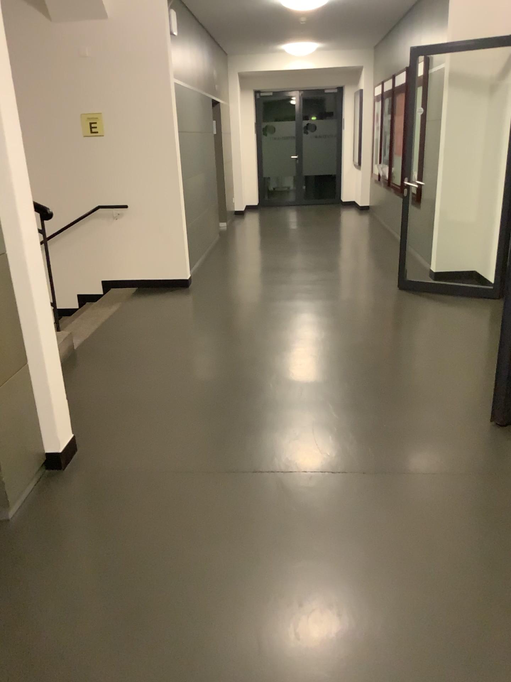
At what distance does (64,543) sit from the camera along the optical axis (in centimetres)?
225

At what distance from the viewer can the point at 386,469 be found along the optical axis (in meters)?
2.65

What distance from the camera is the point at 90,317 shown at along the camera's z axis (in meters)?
4.98

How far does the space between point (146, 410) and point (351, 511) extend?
1455 millimetres

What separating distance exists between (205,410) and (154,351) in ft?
3.58

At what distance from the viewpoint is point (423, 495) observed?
244 centimetres

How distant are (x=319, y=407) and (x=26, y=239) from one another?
182cm

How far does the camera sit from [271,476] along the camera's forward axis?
2.63 meters

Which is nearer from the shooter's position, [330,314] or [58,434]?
[58,434]

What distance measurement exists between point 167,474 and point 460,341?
2.52 m

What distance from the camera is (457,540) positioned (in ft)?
7.12

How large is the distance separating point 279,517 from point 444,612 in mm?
737

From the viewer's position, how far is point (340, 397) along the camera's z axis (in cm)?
341

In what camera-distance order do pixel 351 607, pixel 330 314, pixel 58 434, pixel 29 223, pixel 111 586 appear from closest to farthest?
pixel 351 607 < pixel 111 586 < pixel 29 223 < pixel 58 434 < pixel 330 314

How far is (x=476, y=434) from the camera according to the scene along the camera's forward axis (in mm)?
2932

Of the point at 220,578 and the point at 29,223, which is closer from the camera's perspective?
the point at 220,578

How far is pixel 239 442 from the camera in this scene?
9.68ft

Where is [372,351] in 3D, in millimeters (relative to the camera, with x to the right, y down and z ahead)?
(859, 132, 4086)

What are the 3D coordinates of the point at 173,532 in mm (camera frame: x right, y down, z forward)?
(-332, 811, 2291)

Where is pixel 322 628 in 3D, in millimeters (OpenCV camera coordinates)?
(218, 951, 1813)

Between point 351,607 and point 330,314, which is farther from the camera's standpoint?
point 330,314

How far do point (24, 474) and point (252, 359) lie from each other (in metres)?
1.90

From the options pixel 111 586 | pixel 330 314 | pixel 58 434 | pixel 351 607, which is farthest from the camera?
pixel 330 314
